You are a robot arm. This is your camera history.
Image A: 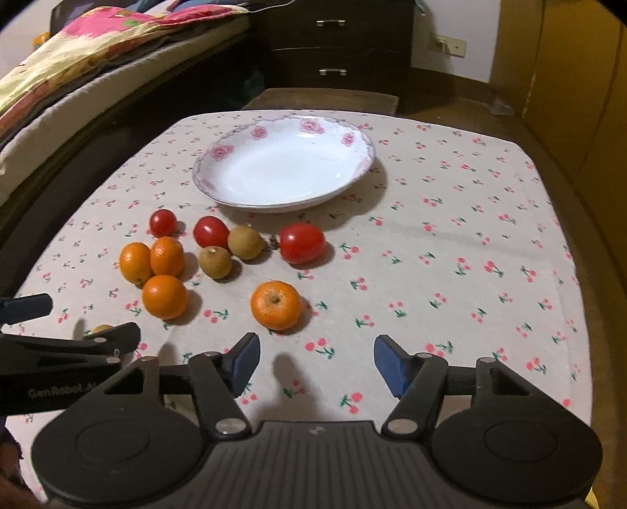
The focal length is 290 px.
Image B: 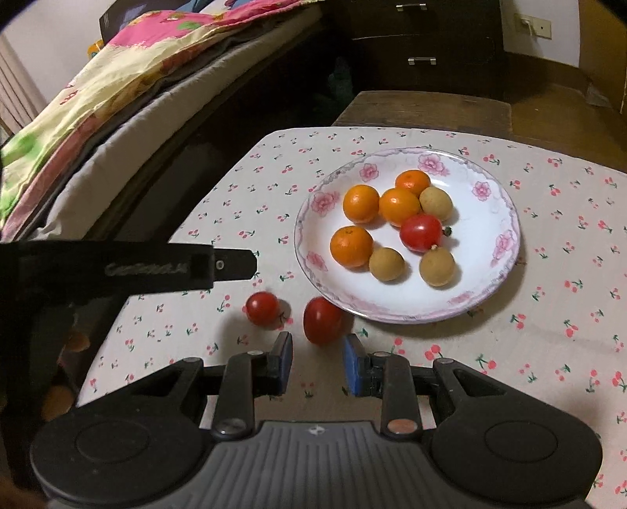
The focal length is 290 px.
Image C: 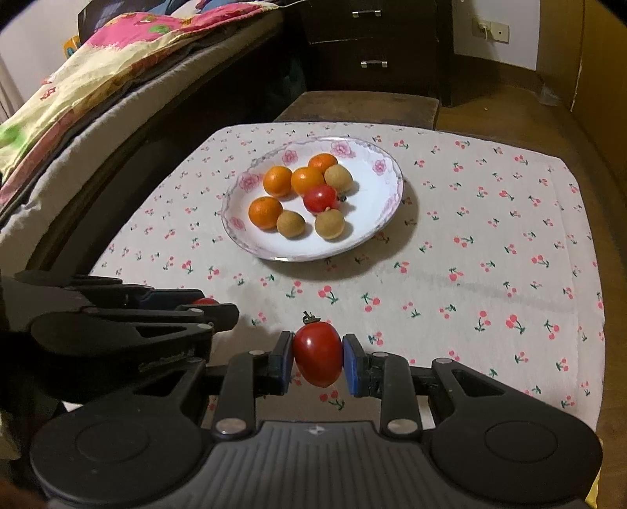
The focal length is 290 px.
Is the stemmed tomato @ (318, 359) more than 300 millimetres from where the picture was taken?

No

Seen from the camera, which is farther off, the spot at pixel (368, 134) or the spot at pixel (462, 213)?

The spot at pixel (368, 134)

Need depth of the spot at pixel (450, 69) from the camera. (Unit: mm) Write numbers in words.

Seven hundred sixty millimetres

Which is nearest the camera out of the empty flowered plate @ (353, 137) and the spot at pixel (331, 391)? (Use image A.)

The spot at pixel (331, 391)

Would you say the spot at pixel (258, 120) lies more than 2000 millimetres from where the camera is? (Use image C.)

No

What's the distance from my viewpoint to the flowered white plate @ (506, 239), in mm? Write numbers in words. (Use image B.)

One hundred eighty-eight millimetres

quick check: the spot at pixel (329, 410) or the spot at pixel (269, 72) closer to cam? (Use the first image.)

The spot at pixel (329, 410)

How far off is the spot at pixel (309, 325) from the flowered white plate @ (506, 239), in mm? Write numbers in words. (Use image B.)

One hundred sixty-four millimetres

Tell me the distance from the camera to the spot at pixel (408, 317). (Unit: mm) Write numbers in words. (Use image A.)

Two hundred millimetres

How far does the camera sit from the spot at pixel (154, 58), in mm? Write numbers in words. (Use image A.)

Four hundred six millimetres

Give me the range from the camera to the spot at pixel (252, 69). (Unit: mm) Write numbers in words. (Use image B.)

Four hundred ninety-six millimetres

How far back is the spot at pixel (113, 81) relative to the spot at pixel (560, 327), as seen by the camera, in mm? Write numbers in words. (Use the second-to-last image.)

One hundred forty-seven millimetres

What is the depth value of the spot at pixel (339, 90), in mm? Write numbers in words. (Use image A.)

Five hundred six millimetres

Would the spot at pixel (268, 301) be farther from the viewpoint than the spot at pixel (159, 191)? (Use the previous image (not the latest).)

No

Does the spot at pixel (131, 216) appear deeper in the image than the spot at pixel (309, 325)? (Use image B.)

Yes

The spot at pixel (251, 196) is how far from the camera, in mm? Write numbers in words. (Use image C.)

Three hundred twenty-four millimetres

